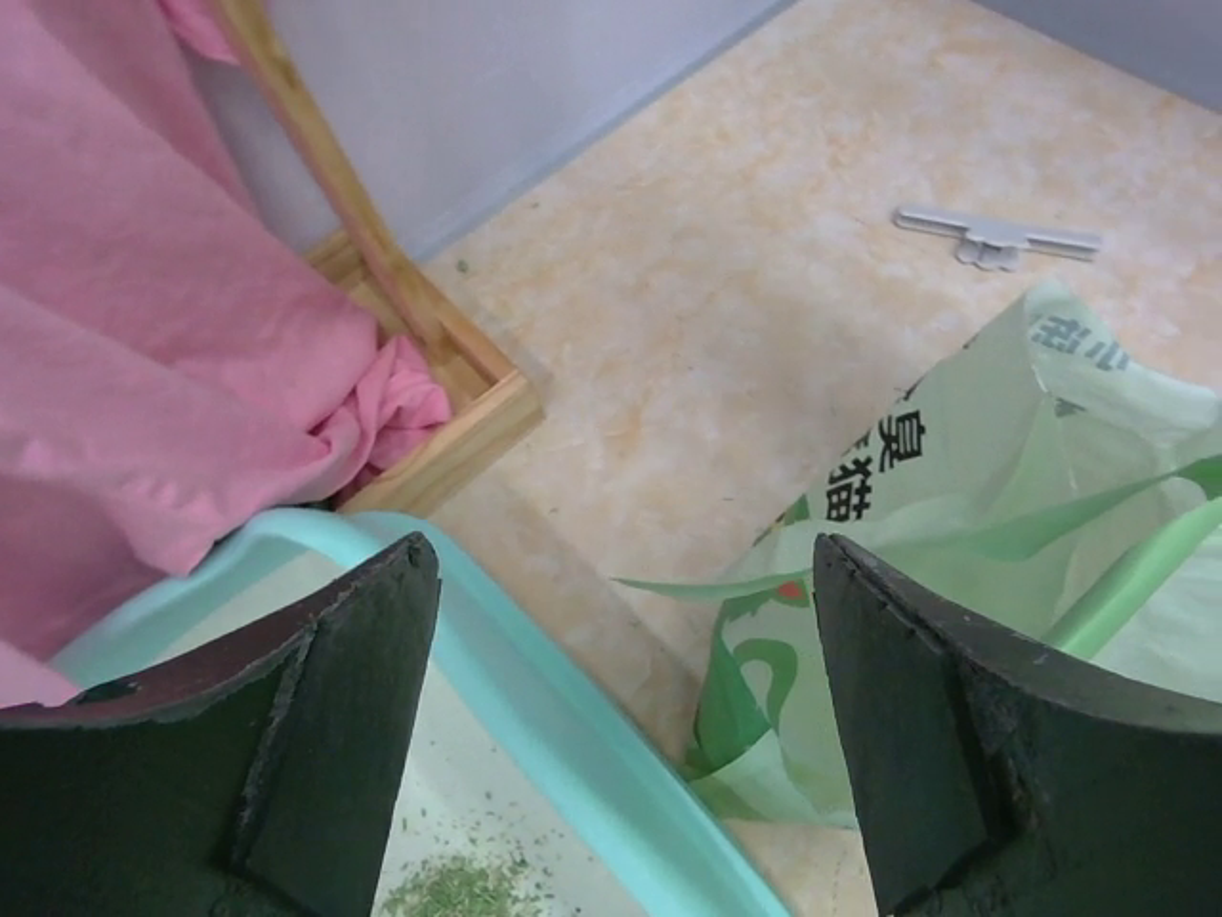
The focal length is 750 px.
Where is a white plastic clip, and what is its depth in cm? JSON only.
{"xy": [990, 247], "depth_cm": 56.3}
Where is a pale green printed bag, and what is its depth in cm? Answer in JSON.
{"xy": [1037, 482], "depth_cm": 21.8}
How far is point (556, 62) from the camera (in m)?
0.64
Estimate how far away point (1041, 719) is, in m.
0.07
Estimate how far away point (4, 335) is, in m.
0.27
